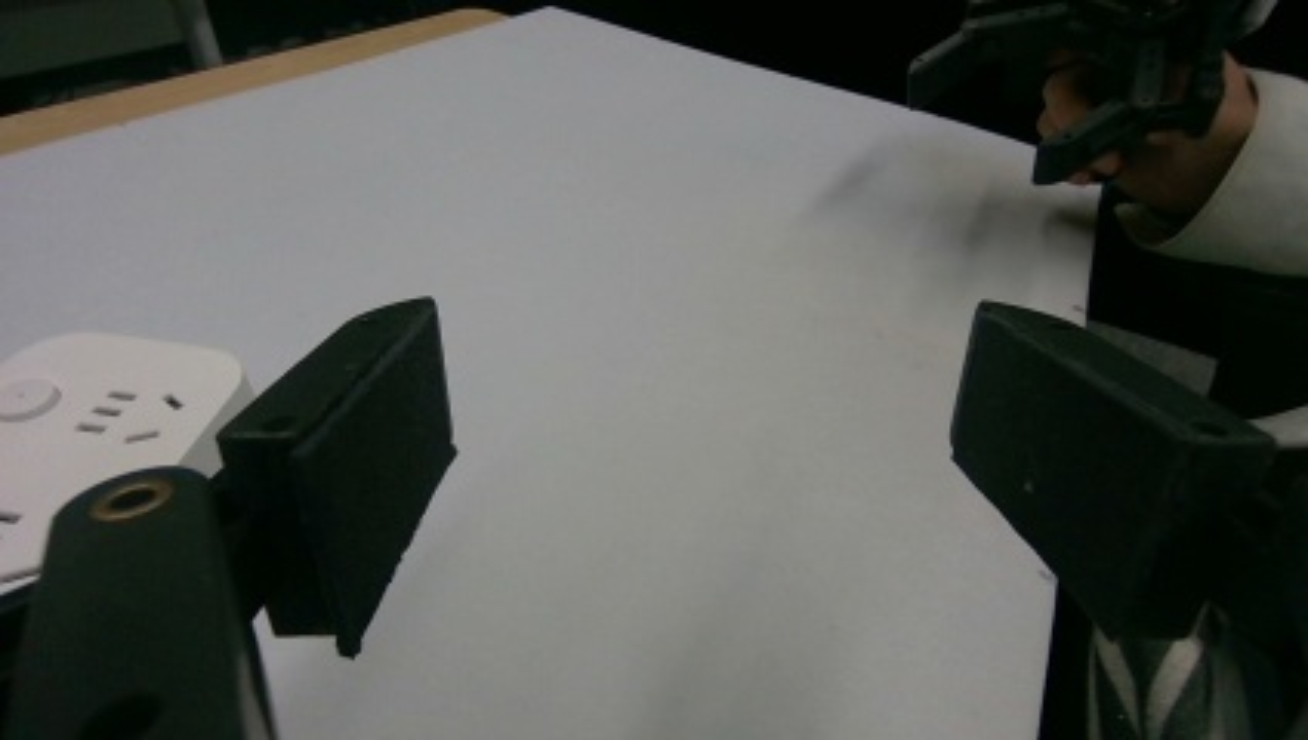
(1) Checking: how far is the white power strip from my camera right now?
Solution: about 18.6 cm
